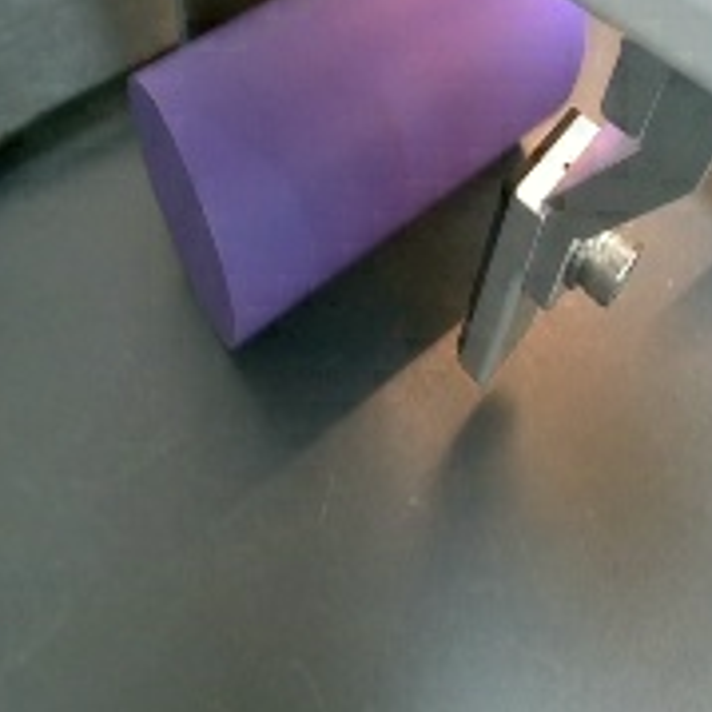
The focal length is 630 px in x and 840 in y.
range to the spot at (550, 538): 131 millimetres
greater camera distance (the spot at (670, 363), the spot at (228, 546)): the spot at (670, 363)
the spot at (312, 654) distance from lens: 120 millimetres
